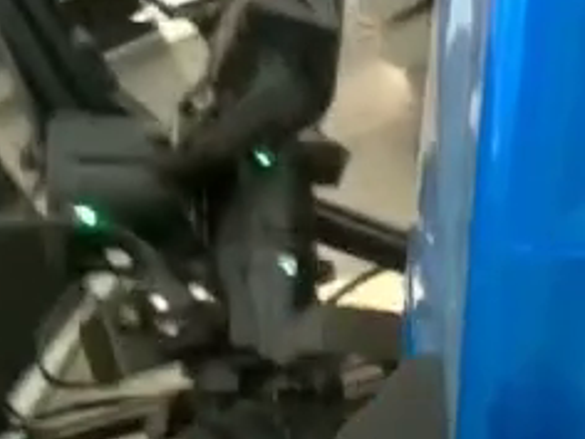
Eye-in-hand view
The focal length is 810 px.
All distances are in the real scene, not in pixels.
range point column 484, row 234 to point column 268, row 241	12 inches
larger camera distance point column 484, row 234 or point column 100, row 328	point column 100, row 328
depth of point column 368, row 229	19 inches
point column 303, row 286 camera depth	14 inches
point column 268, row 241 camera range	15 inches
camera range to point column 182, row 197	15 inches
depth reading for point column 256, row 63	14 inches
